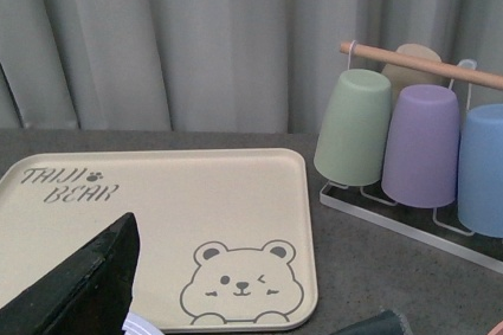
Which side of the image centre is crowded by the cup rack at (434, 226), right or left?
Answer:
Right.
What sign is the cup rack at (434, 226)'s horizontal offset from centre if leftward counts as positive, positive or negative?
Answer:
Negative.
